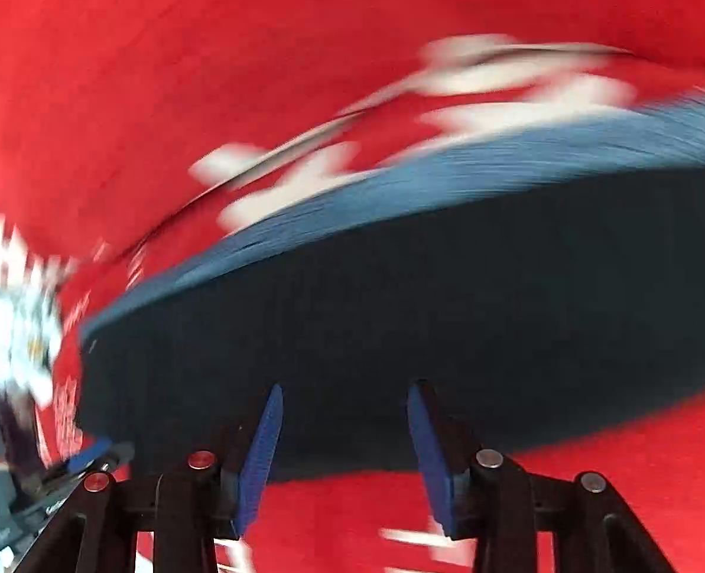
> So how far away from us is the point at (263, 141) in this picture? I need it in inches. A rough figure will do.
around 10 inches
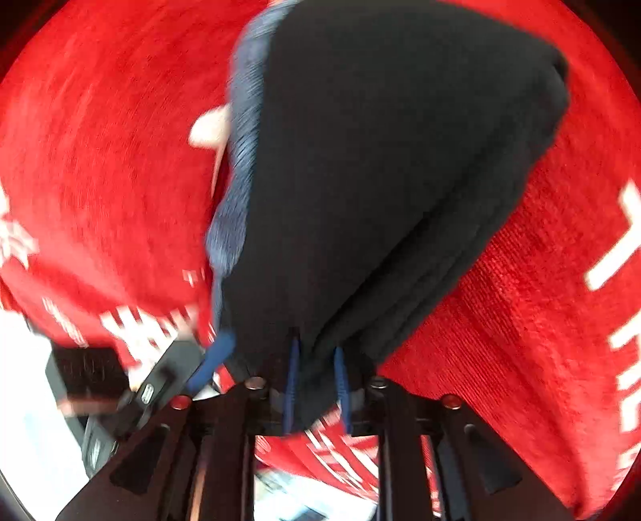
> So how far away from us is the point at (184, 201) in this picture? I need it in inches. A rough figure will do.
around 10 inches
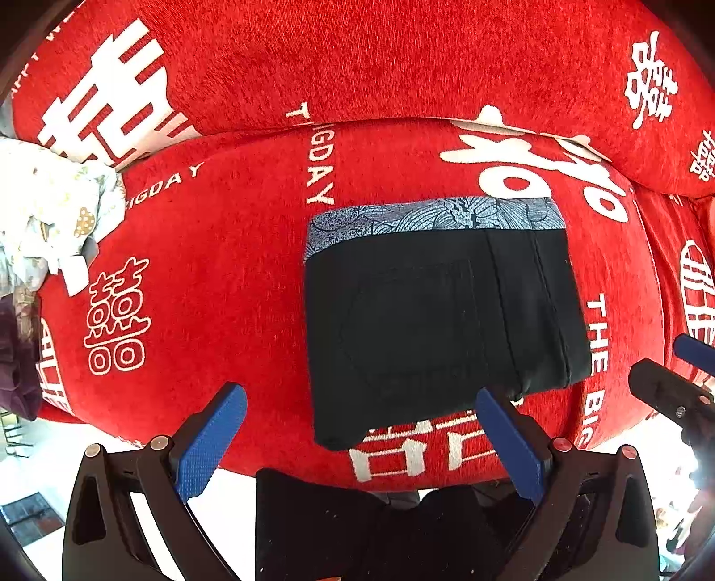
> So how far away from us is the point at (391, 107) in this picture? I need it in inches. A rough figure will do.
around 12 inches
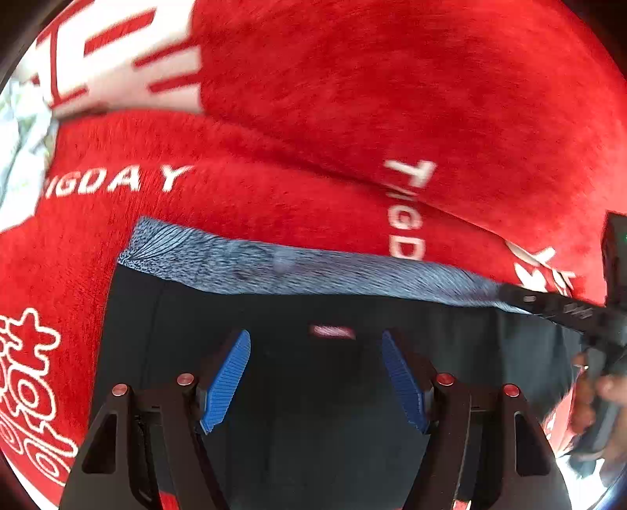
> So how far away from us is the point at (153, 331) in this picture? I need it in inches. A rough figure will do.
around 5 inches
